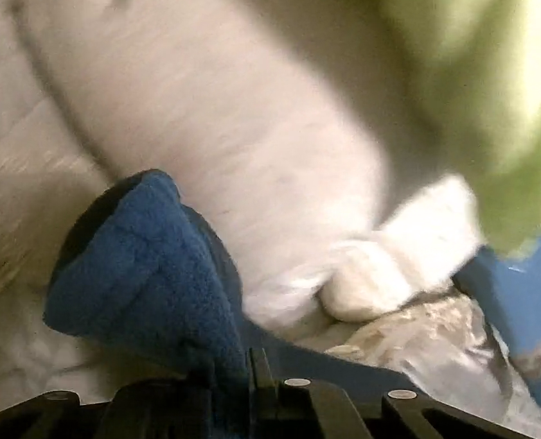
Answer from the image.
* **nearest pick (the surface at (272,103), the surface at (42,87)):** The surface at (272,103)
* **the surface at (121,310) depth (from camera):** 0.112 m
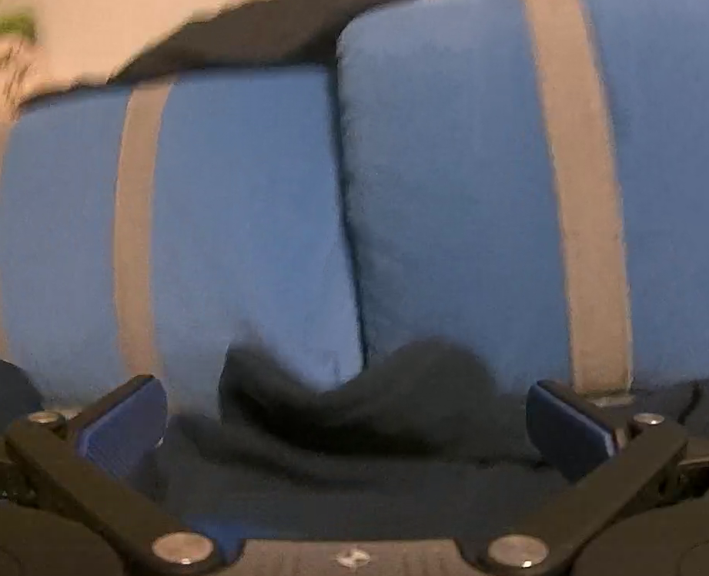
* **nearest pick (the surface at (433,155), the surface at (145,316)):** The surface at (433,155)
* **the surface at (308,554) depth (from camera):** 0.059 m
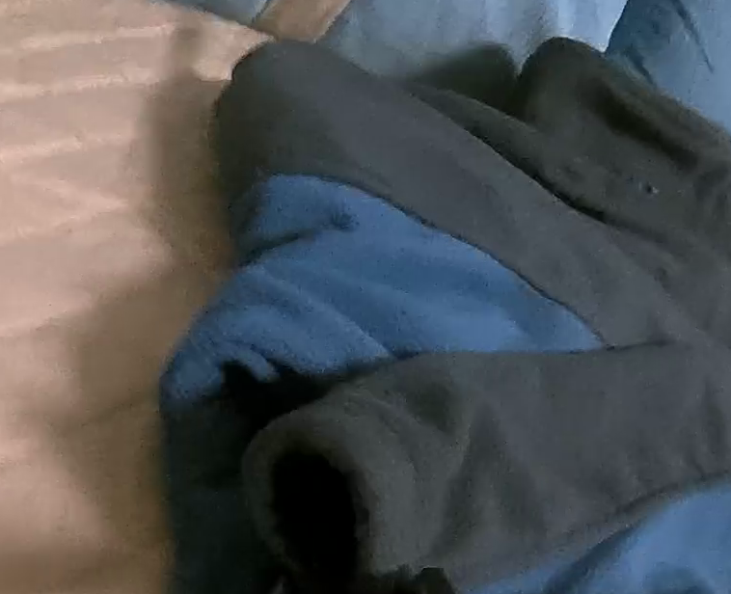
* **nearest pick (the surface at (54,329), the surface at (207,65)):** The surface at (54,329)
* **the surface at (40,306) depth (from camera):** 0.219 m
